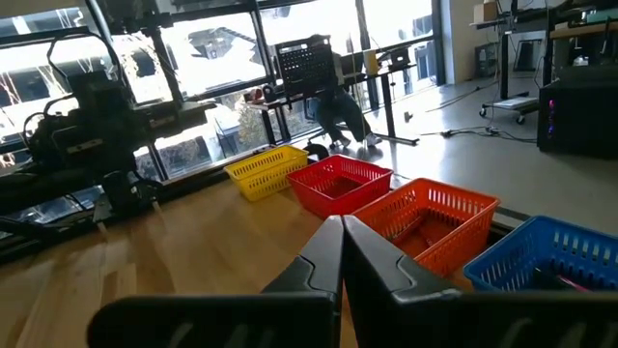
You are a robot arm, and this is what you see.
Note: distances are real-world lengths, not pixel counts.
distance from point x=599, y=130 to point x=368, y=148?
Roughly 186.4 centimeters.

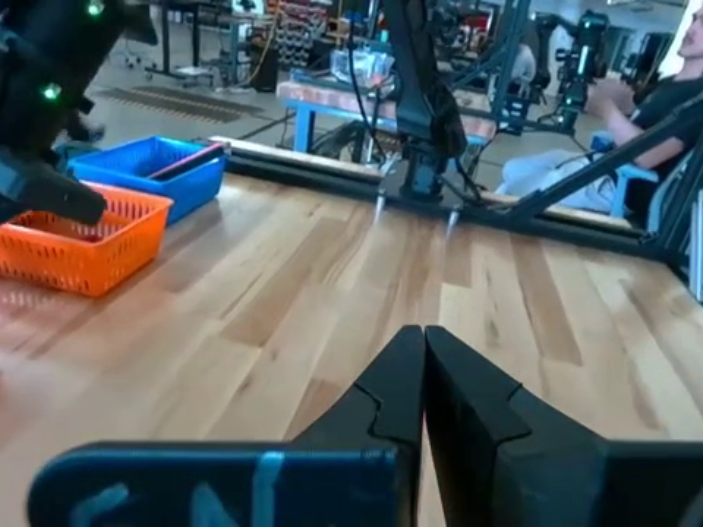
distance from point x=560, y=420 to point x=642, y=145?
Roughly 65.6 centimeters.

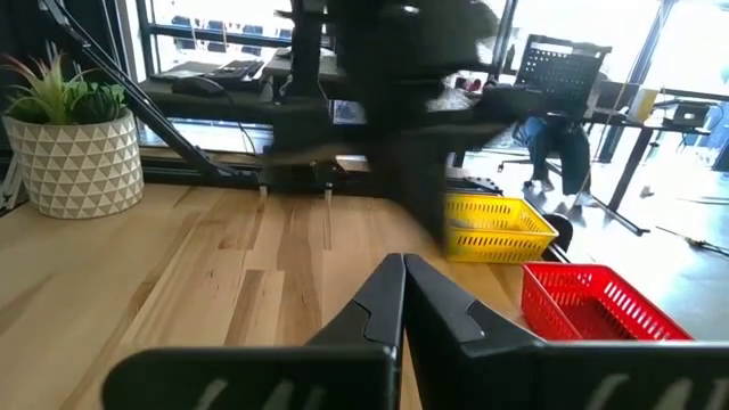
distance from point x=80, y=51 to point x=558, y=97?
Roughly 228.3 centimeters.

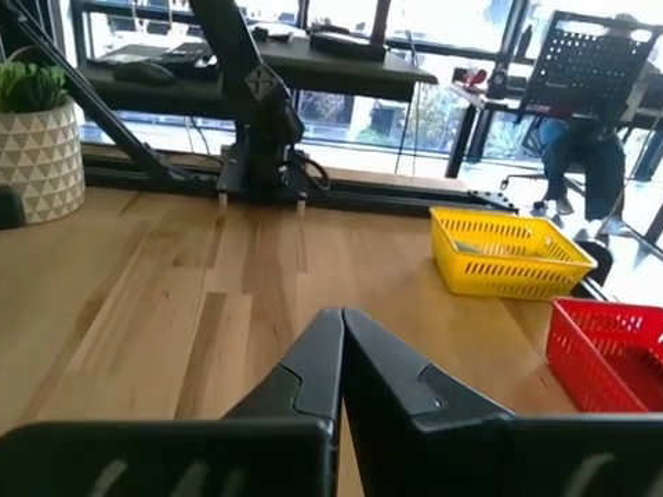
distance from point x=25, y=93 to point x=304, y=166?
Roughly 36.0 centimeters.

